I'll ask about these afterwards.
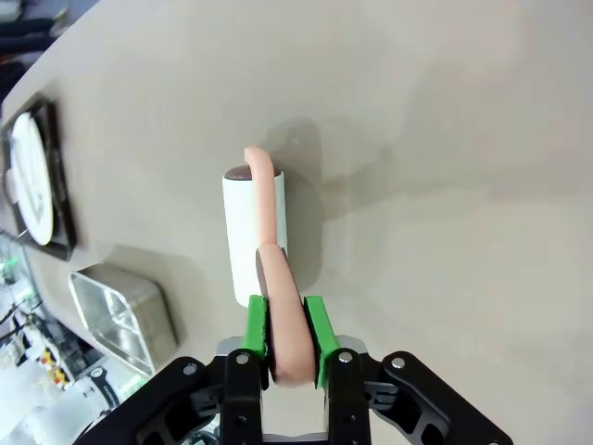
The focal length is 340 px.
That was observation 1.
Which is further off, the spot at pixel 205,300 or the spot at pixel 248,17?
the spot at pixel 205,300
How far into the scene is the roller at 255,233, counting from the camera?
8.4 inches
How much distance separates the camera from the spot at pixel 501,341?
8.2 inches
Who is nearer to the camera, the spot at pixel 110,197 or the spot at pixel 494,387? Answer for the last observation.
the spot at pixel 494,387
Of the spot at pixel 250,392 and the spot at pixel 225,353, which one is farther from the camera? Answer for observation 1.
the spot at pixel 225,353
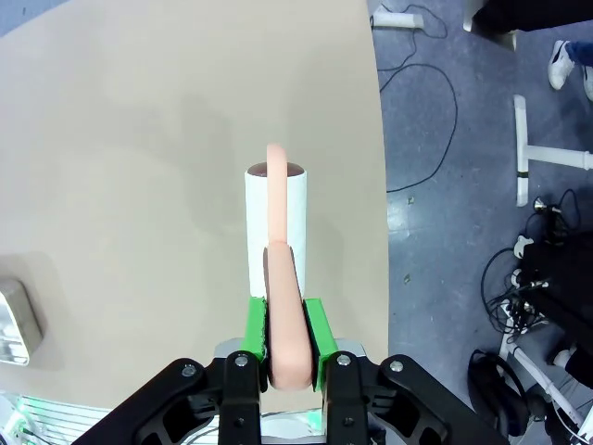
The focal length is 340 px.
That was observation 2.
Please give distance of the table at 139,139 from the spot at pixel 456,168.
46.4 inches
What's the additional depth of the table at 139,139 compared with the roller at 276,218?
5.7 inches
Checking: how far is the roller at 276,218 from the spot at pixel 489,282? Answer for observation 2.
57.3 inches
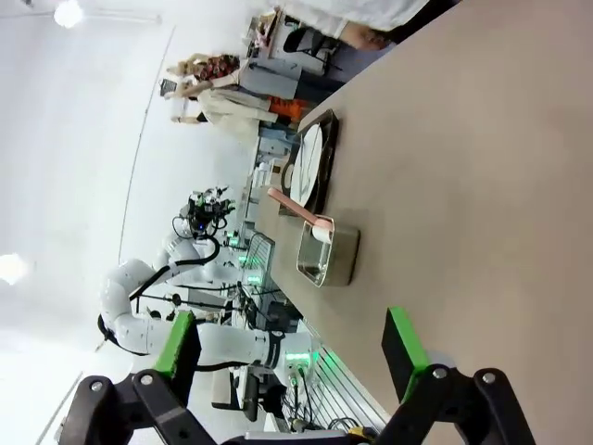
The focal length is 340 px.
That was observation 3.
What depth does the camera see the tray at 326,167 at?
32.1 inches
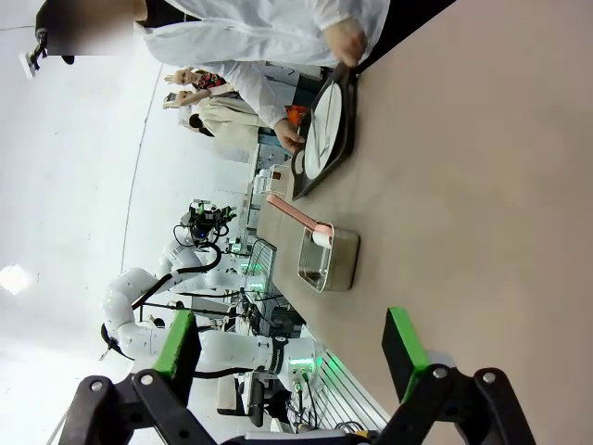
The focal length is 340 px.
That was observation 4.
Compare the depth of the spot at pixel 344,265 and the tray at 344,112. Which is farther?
the tray at 344,112
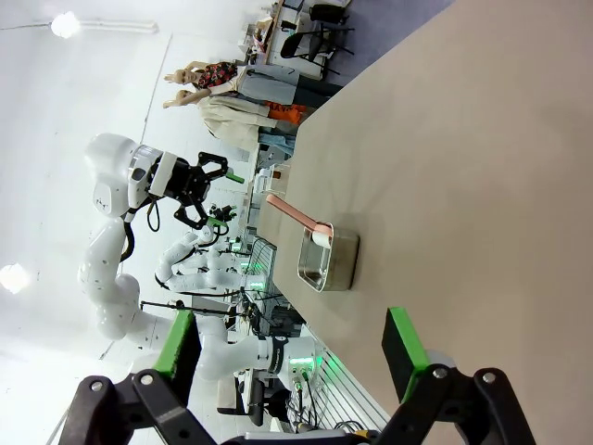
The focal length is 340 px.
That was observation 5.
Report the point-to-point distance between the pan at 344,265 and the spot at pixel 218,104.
105.5 inches
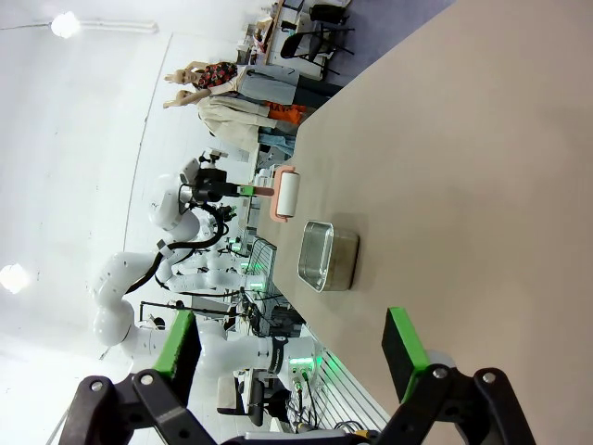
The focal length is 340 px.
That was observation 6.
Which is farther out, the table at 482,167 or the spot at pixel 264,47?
the spot at pixel 264,47
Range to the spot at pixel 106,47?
149.3 inches
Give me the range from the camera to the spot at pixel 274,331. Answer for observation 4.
87.0 inches
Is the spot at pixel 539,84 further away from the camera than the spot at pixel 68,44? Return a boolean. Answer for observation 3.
false
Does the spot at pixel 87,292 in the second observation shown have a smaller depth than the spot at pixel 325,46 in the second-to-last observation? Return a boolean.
true
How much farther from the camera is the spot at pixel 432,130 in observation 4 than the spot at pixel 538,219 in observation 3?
6.9 inches
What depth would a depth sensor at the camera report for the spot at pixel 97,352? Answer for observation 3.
148.3 inches
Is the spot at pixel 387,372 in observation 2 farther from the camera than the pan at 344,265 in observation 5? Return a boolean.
false
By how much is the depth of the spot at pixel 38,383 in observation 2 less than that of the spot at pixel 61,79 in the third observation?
123.8 inches
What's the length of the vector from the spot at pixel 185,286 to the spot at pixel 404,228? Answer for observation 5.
76.9 inches
